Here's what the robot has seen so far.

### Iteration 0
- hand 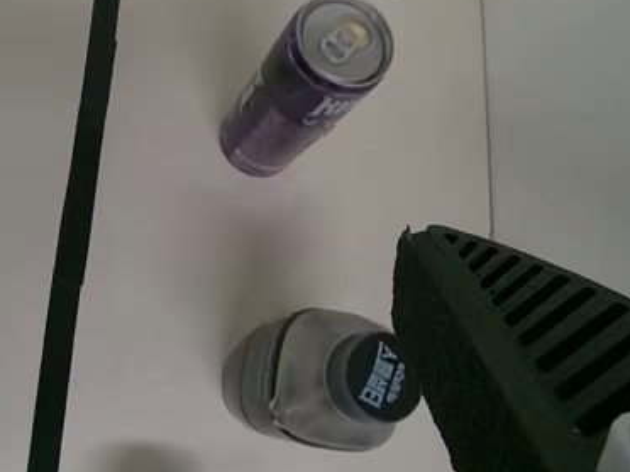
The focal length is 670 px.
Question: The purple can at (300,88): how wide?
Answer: The purple can at (300,88): about 5.3 cm.


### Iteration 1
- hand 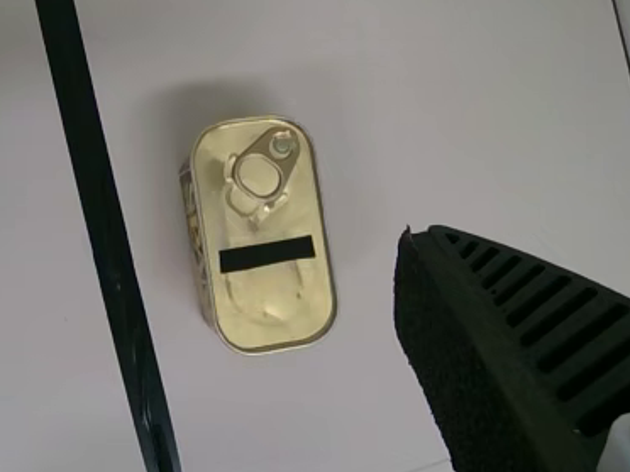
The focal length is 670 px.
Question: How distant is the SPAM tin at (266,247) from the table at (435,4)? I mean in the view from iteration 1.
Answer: I'd say 17.8 cm.

